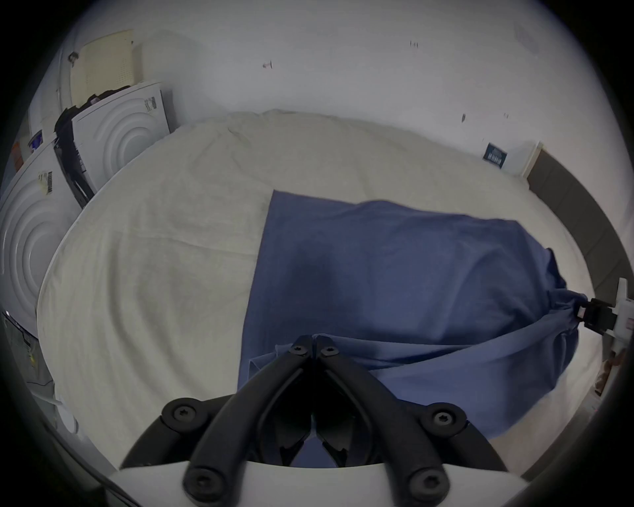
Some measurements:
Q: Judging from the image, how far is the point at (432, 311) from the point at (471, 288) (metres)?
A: ~0.077 m
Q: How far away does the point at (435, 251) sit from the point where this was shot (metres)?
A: ~0.214 m
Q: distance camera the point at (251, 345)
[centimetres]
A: ~13.9 cm
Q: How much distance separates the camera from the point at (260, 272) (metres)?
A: ~0.183 m
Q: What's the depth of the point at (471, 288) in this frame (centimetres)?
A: ~18.2 cm
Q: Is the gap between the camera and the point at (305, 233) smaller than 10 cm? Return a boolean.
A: False
